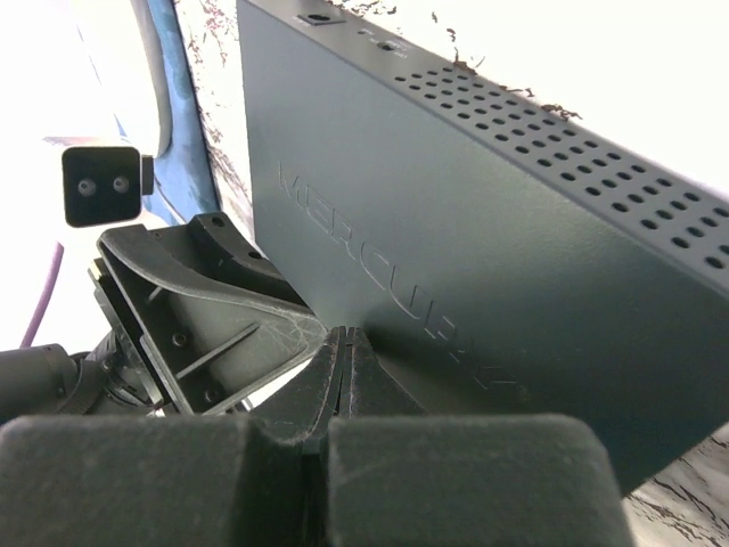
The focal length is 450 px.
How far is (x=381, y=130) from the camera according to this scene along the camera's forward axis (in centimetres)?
10.4

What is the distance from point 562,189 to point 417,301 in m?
0.052

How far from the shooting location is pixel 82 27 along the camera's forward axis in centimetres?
39.9

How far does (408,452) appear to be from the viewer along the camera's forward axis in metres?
0.032

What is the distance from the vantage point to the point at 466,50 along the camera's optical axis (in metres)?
0.107

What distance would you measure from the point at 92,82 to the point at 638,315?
603 mm

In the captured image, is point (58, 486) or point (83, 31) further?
point (83, 31)

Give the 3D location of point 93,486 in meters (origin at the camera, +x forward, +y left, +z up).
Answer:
(0.031, 0.019, -0.015)

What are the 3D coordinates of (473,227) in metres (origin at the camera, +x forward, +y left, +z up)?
(0.091, -0.022, 0.010)

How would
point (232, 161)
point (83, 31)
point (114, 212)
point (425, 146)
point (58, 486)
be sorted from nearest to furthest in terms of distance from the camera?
point (58, 486), point (425, 146), point (114, 212), point (232, 161), point (83, 31)

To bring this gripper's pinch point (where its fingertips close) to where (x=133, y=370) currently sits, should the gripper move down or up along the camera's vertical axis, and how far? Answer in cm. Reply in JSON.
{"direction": "down", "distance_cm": 3.1}

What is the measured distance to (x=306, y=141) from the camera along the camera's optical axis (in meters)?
0.133

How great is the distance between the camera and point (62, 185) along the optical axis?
21.3 cm

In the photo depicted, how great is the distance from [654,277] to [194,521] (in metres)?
0.066

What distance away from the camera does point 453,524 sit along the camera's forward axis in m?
0.029

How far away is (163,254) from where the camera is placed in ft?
0.646

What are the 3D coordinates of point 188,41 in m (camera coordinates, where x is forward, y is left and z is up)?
(0.249, 0.101, 0.132)

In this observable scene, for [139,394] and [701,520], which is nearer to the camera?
[701,520]

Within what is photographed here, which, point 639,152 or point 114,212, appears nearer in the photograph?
point 639,152

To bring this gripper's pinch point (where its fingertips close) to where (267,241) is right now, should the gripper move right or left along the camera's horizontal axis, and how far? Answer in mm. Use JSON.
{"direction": "left", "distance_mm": 36}

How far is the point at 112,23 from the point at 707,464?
41.4 cm

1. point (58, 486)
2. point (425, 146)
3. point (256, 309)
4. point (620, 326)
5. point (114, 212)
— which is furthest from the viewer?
point (114, 212)

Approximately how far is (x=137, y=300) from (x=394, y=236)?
0.443ft

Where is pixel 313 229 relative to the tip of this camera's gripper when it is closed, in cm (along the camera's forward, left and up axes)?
(0.1, 1.2, 3.5)

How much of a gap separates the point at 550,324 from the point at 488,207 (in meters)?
0.025

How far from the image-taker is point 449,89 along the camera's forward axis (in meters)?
0.098

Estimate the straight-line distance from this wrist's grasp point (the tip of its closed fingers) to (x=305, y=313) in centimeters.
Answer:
3.1
